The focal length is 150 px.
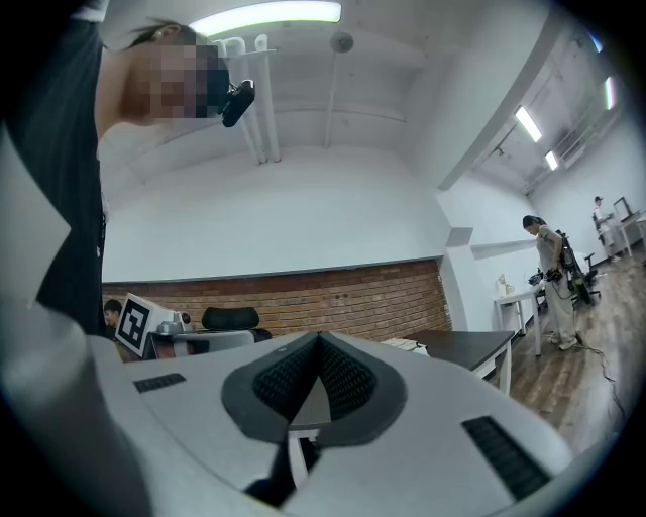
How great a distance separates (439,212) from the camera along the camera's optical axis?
1.30 meters

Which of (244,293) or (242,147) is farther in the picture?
(242,147)

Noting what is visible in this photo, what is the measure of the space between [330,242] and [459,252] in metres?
1.39

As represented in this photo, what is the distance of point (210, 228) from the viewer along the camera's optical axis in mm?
1252

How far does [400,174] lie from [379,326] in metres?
1.83

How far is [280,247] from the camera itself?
1234 mm

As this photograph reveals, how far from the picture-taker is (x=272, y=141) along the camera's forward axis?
1407mm

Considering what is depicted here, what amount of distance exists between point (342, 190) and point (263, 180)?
2.826 ft

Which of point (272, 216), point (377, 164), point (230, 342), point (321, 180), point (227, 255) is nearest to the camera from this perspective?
point (230, 342)

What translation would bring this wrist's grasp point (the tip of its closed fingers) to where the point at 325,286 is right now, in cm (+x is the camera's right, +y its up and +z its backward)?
(3.6, -20.4, -118.4)

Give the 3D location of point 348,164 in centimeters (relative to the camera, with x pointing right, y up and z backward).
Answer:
(32.6, 113.5, -168.9)

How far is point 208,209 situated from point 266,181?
2.261 ft

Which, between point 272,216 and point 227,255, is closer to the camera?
point 227,255

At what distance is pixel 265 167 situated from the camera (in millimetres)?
1585

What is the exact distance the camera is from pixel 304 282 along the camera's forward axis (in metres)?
1.29

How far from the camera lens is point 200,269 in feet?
3.66

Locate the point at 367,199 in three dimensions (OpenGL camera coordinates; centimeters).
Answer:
(47.5, 59.3, -149.1)

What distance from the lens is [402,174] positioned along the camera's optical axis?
172.2cm

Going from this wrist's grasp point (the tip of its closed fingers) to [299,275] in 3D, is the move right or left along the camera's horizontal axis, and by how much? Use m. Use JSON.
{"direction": "left", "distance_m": 0.192}

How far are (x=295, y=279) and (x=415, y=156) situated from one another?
6.863 ft

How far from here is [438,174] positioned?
4.305ft

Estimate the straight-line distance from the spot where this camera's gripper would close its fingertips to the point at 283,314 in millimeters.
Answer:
1197

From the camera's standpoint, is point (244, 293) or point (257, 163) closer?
point (244, 293)

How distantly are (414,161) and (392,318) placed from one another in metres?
1.94

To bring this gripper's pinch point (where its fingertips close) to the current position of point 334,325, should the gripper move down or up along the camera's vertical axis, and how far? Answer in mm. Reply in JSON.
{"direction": "down", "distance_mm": 513}

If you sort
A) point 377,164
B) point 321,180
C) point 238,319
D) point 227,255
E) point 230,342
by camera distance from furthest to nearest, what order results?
point 377,164 > point 321,180 > point 227,255 > point 238,319 > point 230,342

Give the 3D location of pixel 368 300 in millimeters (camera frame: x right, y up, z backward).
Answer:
(408, -385, -1268)
